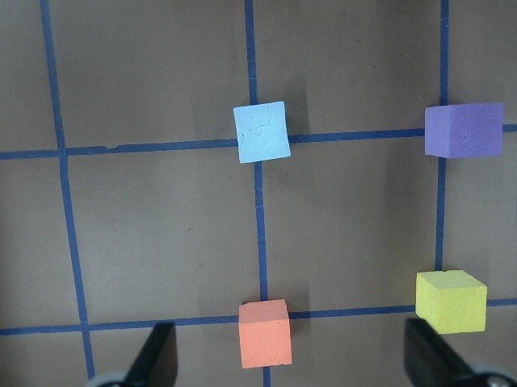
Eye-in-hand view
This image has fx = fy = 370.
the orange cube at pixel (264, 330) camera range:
45 cm.
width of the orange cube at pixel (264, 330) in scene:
6 cm.
